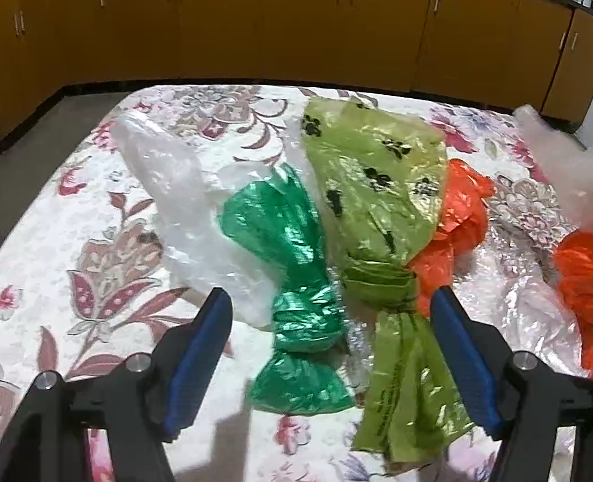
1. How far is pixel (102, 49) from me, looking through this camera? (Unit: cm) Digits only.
134.2
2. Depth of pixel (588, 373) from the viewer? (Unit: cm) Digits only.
13.6
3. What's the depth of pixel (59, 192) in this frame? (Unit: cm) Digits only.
24.6
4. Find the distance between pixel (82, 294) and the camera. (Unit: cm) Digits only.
18.3
